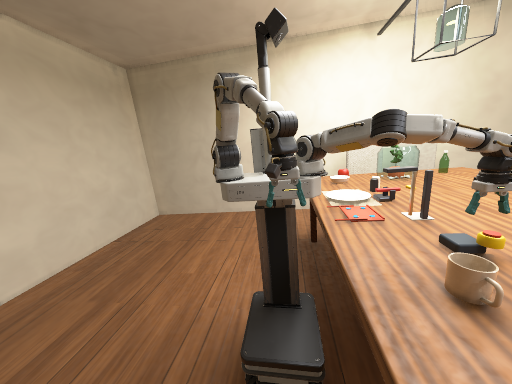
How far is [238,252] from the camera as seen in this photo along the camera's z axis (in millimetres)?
2301

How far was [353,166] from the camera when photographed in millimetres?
2773

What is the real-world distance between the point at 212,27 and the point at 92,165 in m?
2.496

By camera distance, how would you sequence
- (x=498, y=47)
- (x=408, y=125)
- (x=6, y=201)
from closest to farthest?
(x=408, y=125) → (x=6, y=201) → (x=498, y=47)

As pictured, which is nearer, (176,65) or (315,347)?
(315,347)

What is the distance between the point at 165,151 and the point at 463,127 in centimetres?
394.0

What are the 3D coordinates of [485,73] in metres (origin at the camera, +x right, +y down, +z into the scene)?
(3.184, -1.644, 2.654)

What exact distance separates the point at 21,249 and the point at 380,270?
10.267 feet

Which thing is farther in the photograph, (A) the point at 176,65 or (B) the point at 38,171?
(A) the point at 176,65

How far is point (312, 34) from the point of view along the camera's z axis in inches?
111.98

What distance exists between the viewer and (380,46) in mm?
2756

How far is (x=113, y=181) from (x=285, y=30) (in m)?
3.311

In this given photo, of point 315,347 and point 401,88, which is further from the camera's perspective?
point 401,88

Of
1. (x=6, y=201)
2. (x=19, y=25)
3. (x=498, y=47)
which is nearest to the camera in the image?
(x=6, y=201)

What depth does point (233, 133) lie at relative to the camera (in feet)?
2.453

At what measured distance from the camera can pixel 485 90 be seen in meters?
2.700

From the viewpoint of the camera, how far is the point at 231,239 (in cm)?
264.3

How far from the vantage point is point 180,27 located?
94.73 inches

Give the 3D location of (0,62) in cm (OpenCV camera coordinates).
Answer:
(-252.3, -127.9, 188.8)

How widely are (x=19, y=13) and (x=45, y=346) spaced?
10.161ft

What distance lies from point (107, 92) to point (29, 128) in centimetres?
129.5

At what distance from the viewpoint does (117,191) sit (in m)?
3.094

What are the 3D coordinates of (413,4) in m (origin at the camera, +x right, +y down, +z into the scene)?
(1.986, -2.364, 2.411)
